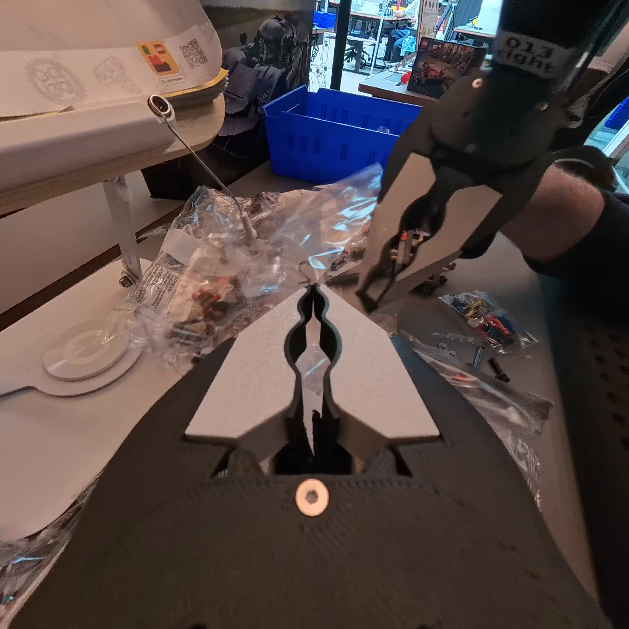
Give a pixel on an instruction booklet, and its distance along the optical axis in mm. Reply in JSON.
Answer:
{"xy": [102, 68], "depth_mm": 134}

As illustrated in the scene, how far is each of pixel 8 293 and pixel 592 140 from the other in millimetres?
5260

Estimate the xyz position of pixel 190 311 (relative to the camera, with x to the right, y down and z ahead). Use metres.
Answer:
(-0.120, -0.003, 0.255)

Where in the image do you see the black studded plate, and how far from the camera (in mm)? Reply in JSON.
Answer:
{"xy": [595, 374], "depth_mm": 250}

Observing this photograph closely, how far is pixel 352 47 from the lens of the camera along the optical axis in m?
4.632

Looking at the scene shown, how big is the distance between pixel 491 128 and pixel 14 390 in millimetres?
384

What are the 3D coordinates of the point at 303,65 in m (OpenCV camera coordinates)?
(-0.022, -0.495, 0.525)

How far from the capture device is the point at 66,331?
236 millimetres

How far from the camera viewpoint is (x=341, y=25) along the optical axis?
1119 mm

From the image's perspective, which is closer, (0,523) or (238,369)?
(238,369)

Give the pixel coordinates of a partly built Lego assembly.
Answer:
(437, 279)

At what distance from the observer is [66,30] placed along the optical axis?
12.6cm

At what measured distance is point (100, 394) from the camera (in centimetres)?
21.2

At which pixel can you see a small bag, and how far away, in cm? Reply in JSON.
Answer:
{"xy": [486, 320], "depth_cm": 30.4}

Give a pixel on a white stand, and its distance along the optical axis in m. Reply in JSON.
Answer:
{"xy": [88, 354], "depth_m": 0.225}

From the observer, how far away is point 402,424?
0.066 m

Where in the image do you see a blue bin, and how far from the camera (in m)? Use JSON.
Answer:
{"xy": [340, 136], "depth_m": 0.412}

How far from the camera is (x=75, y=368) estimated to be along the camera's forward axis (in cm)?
21.6

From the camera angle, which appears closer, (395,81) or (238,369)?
(238,369)

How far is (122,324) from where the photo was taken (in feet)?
0.789

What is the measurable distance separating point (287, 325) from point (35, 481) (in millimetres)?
215

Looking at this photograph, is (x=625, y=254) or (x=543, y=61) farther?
(x=625, y=254)
